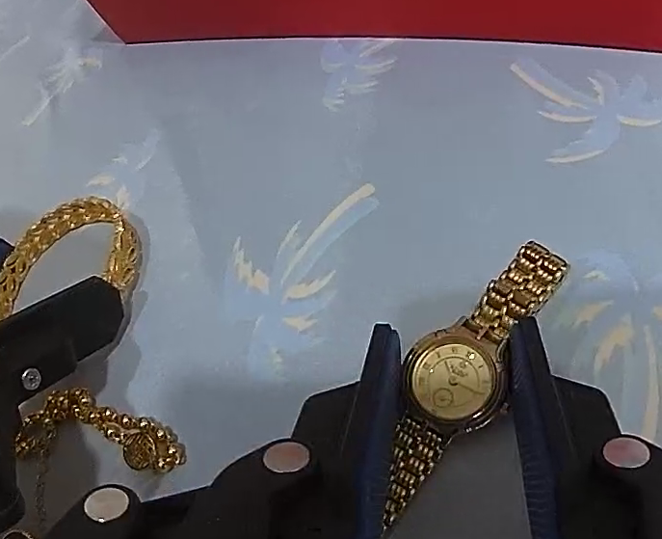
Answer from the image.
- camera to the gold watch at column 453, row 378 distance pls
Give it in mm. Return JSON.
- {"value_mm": 117}
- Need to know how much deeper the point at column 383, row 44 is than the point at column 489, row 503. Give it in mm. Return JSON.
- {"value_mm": 87}
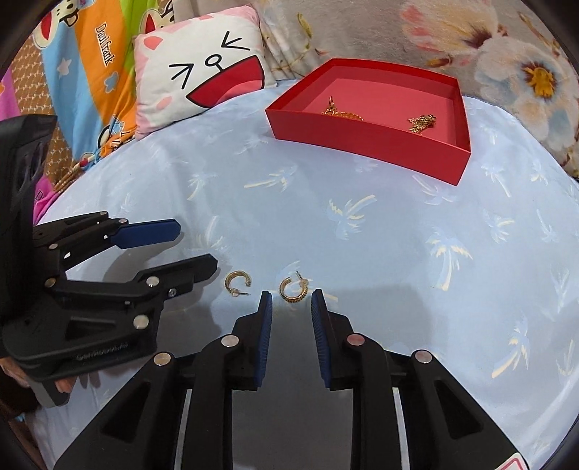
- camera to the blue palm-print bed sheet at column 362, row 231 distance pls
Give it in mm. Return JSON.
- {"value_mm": 166}
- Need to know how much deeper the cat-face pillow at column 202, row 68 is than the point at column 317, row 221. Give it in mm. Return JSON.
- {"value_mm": 181}
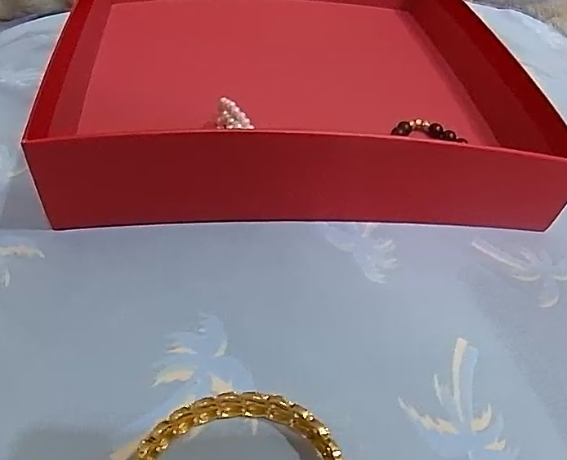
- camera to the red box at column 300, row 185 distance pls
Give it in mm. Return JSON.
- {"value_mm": 197}
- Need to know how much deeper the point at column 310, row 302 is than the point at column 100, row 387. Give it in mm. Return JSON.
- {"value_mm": 39}
